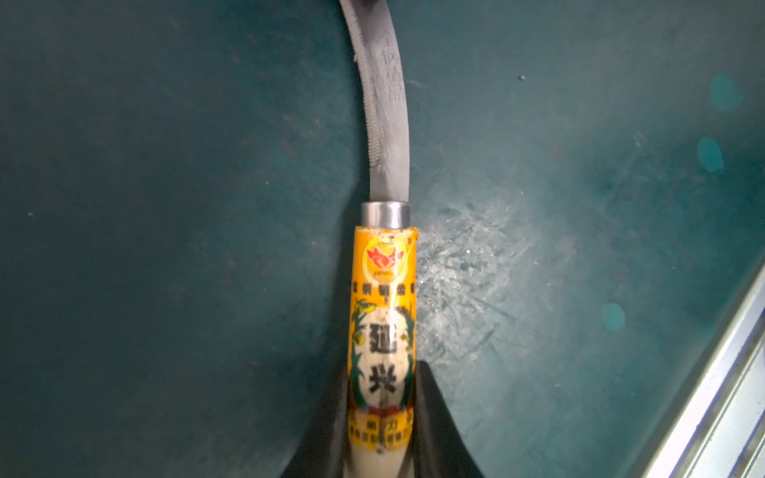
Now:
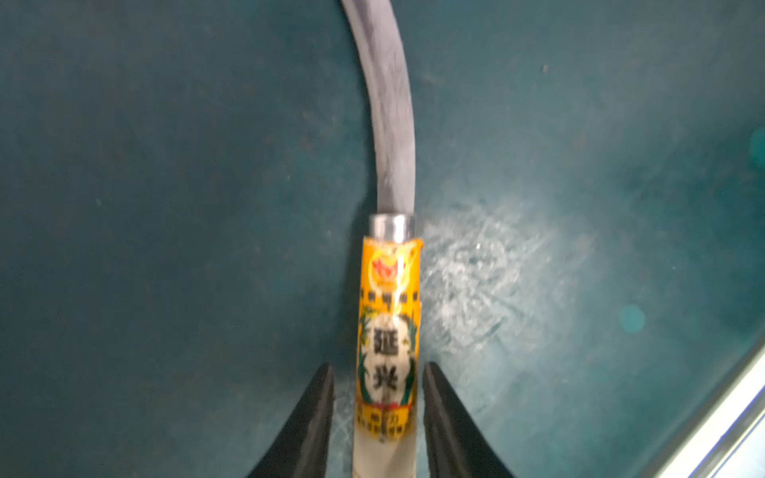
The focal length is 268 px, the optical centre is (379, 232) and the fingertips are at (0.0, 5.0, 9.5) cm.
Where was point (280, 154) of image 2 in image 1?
[257, 158]
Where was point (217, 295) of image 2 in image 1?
[182, 319]
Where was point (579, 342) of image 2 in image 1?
[567, 344]
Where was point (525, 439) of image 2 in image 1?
[524, 450]
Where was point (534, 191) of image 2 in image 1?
[518, 195]
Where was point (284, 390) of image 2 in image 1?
[265, 423]
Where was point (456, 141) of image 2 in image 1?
[442, 146]
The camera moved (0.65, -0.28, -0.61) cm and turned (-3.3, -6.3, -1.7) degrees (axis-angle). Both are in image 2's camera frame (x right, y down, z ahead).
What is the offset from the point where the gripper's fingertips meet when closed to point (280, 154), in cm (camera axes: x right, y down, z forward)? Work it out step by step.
In image 1: (257, 158)
Lens distortion: small
With the camera's turn undone = (257, 158) rotated by (3.3, 6.3, 1.7) degrees = (292, 142)
Shift in x = 292 - 280 = 12 px
Pixels from centre = 292 - 379 = -87 px
Depth = (focal length · move right - pixels from centre · move ahead) / shift = (268 · 0.65 - (-87) · (-0.61)) / 12 = (174.2 - 53.07) / 12 = 121.13 / 12 = 10.1 cm
Right of the camera = (x - centre x) · depth / focal length = (280 - 379) · 10.1 / 268 = -3.7 cm
Down from the camera = (y - centre y) · depth / focal length = (154 - 232) · 10.1 / 268 = -2.9 cm
Offset = (right, down, depth) - fingertips = (-3.7, -2.9, 10.1) - (0.0, 5.0, 9.5) = (-3.7, -7.9, 0.6) cm
Is that point where the fingertips would close? no
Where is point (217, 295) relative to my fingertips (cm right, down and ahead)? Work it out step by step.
In image 1: (182, 319)
Lens distortion: small
With the camera's turn undone = (182, 319) rotated by (3.3, 6.3, 1.7) degrees = (225, 292)
Shift in x = 225 - 217 = 8 px, too small to triangulate
Depth ≈ 10.3 cm
Right of the camera = (x - centre x) · depth / focal length = (217 - 379) · 10.3 / 268 = -6.2 cm
Down from the camera = (y - centre y) · depth / focal length = (295 - 232) · 10.3 / 268 = 2.4 cm
Offset = (right, down, depth) - fingertips = (-6.2, 2.4, 10.3) - (0.0, 5.0, 9.5) = (-6.2, -2.6, 0.8) cm
Is that point where the fingertips would close? no
